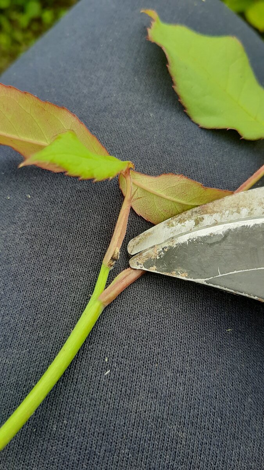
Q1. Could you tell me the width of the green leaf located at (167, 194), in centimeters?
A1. 1.2 centimeters.

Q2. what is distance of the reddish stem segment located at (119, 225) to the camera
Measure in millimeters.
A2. 116 millimeters.

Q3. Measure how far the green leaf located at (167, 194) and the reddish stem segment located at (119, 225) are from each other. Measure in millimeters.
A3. 16 millimeters.

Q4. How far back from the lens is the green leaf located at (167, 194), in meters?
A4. 0.122 meters.

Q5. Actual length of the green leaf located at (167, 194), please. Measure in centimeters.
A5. 2.8 centimeters.

